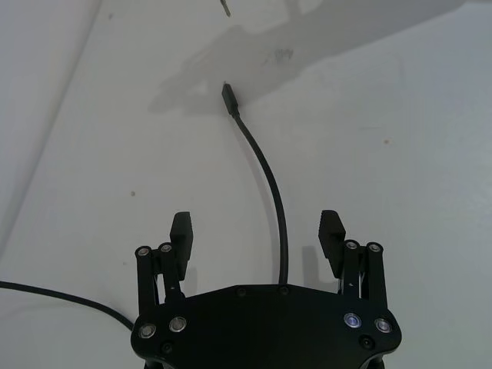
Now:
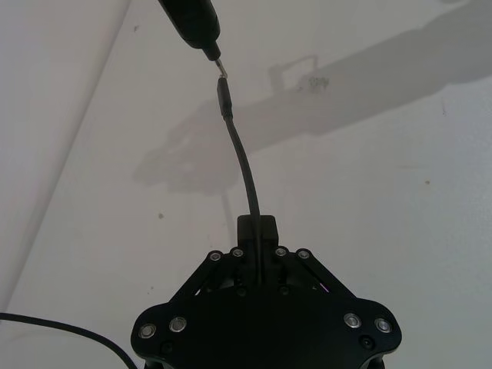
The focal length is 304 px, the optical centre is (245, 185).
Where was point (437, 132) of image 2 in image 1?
[397, 95]
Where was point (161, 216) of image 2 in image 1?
[132, 194]
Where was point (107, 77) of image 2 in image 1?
[83, 64]
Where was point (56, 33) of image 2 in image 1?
[28, 20]
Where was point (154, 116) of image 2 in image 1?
[127, 98]
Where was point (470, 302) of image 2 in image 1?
[425, 255]
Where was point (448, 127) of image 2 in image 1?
[408, 89]
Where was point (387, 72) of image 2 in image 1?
[350, 40]
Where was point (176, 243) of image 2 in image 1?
[145, 219]
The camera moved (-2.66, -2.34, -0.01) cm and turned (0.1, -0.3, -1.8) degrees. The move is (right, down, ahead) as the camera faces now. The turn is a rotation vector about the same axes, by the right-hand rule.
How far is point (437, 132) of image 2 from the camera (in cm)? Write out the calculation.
Match in image 1: (397, 95)
Lens distortion: small
Without the rotation = (397, 95) rotated by (-0.1, 0.3, 1.8) degrees = (402, 100)
Shift in x = 402 − 437 = -35 px
Pixels from centre = 402 − 245 = 157 px
Depth = (focal length × move right − pixels from centre × move ahead) ÷ shift = (304 × (-2.66) − 157 × (-0.01)) ÷ (-35) = (-808.64 − (-1.57)) ÷ (-35) = -807.07 ÷ (-35) = 23.1 cm
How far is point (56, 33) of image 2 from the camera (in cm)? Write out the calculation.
Match in image 1: (28, 20)
Lens distortion: small
Without the rotation = (28, 20) rotated by (-0.1, 0.3, 1.8) degrees = (36, 15)
Shift in x = 36 − 56 = -20 px
Pixels from centre = 36 − 245 = -209 px
Depth = (focal length × move right − pixels from centre × move ahead) ÷ shift = (304 × (-2.66) − (-209) × (-0.01)) ÷ (-20) = (-808.64 − 2.09) ÷ (-20) = -810.73 ÷ (-20) = 40.5 cm
